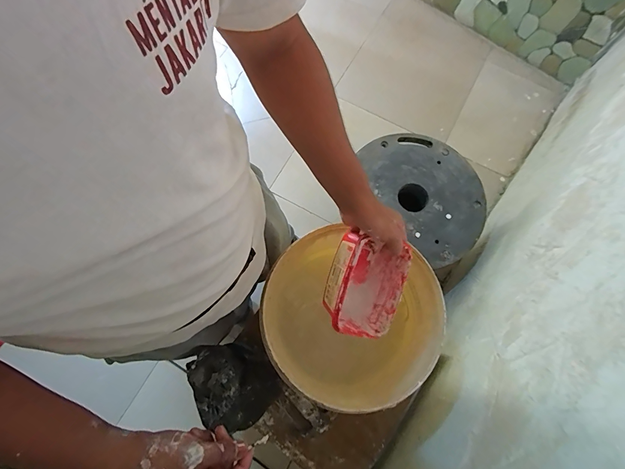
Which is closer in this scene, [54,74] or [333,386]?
[54,74]

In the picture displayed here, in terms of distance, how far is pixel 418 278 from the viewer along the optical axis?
25.44 inches

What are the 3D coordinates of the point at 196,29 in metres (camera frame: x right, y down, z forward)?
(-0.069, -0.121, 0.199)

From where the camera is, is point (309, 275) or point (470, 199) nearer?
point (309, 275)

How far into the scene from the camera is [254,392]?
722 millimetres

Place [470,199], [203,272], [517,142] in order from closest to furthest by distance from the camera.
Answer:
1. [203,272]
2. [470,199]
3. [517,142]

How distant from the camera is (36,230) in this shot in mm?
183

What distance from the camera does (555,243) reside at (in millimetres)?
782

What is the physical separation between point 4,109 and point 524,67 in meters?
2.189

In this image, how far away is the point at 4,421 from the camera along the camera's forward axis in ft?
0.952

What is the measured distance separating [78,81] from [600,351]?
0.641m

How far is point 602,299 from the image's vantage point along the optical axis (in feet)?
1.746

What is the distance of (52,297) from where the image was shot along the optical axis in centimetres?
23.1

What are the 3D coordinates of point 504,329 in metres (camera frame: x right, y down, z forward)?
(0.424, 0.211, 0.743)

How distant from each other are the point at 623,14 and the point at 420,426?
6.095ft

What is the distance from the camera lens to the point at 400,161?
46.47 inches

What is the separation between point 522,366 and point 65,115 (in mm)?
725

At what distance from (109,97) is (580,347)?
0.651 m

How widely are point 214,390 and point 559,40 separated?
213.2 centimetres

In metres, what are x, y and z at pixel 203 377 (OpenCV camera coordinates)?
(-0.257, 0.338, 0.793)

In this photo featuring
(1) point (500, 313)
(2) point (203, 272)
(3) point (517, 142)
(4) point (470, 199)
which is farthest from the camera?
(3) point (517, 142)

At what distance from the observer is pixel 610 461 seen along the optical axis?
0.358 meters

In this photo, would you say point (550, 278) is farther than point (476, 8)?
No
